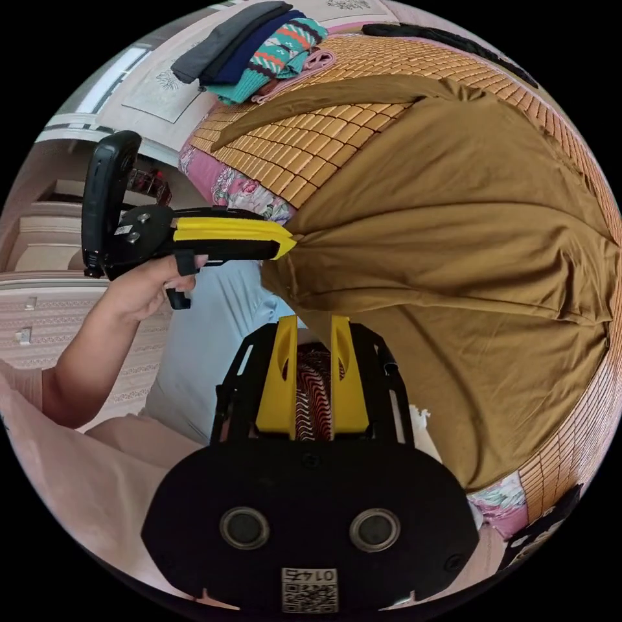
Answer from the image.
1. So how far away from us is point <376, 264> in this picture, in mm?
173 mm
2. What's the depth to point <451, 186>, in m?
0.130 m
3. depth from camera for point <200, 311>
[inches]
9.3 in
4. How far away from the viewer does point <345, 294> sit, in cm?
18.4 cm
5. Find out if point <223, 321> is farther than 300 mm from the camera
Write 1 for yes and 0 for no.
0
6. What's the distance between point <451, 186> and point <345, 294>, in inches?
6.8 in
